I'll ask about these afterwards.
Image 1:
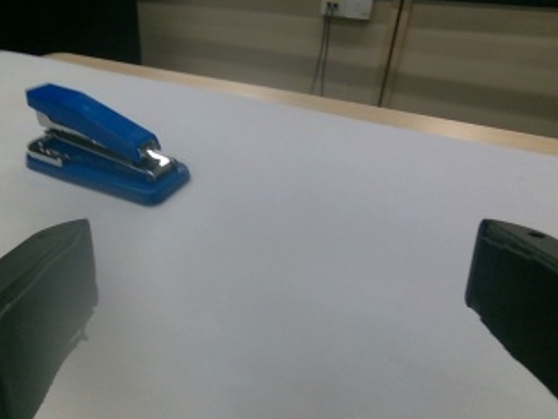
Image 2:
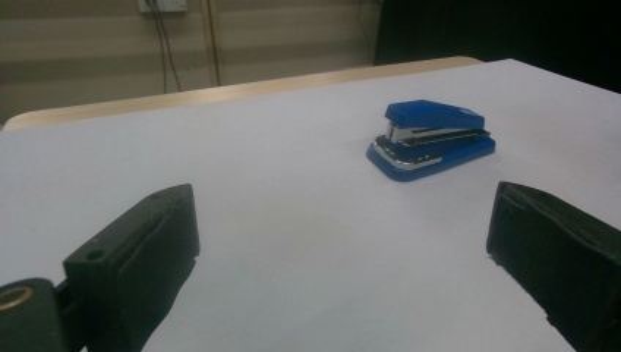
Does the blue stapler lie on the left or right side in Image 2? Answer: right
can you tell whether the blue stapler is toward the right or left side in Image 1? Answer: left
